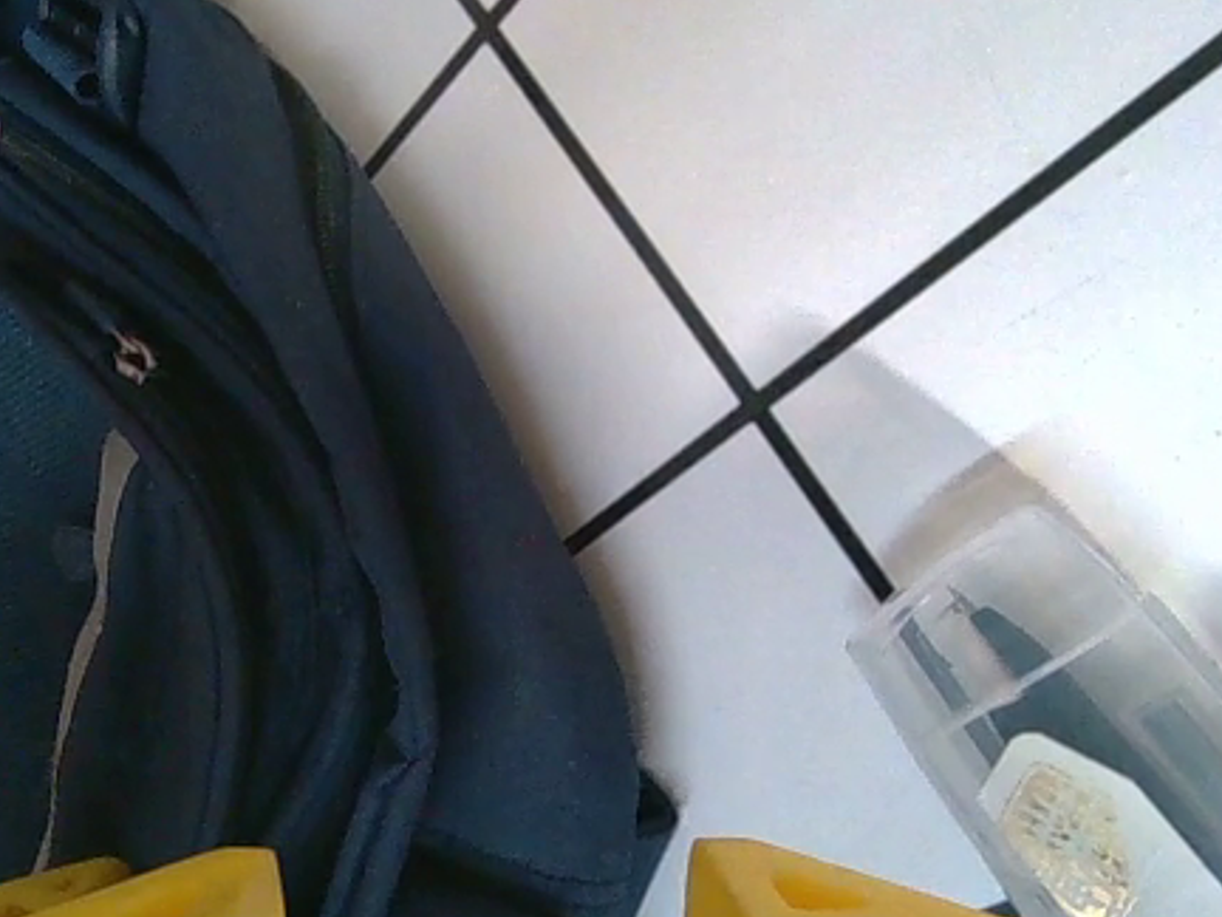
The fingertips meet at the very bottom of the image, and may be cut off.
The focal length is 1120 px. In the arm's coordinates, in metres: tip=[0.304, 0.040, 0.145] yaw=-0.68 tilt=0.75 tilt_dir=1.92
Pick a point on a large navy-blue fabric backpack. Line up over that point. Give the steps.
Large navy-blue fabric backpack: pixel (69, 505)
Where the gripper would land: (927, 626)
Gap right in the picture ≈ -0.207 m
Gap up in the picture ≈ 0.011 m
Picture right, in the arm's axes = (cos(yaw), sin(yaw)) = (cos(-0.68), sin(-0.68)) = (0.778, -0.629)
Picture up, in the arm's axes = (-sin(yaw), cos(yaw)) = (0.629, 0.778)
Move = gap right · picture right + gap up · picture up = -0.207 · (0.778, -0.629) + 0.011 · (0.629, 0.778) = (-0.154, 0.139) m
Goal = tip + move = (0.304, 0.040) + (-0.154, 0.139) = (0.150, 0.179) m
Distance to move = √((-0.154)² + 0.139²) = 0.207 m
Lined up to begin with (within 0.02 m)? 0.207 ≥ 0.02, so no
